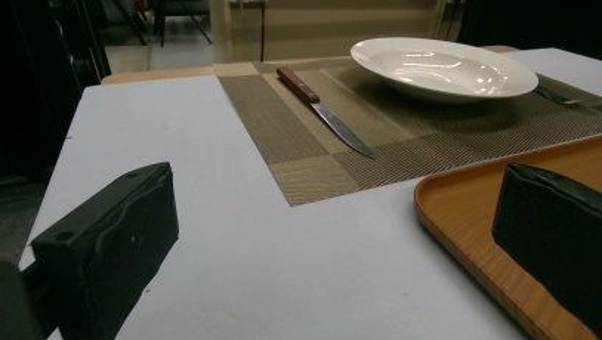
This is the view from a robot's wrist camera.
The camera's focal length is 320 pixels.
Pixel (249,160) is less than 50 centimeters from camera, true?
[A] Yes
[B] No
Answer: [A]
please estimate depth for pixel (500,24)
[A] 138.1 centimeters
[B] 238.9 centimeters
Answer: [A]
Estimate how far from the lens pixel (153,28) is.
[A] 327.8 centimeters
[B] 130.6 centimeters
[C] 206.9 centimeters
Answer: [A]
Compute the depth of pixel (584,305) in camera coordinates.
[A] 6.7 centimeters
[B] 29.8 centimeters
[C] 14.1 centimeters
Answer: [A]
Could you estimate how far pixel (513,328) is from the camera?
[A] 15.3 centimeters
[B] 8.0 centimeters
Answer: [A]
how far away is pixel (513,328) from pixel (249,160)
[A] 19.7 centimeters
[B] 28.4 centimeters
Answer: [A]
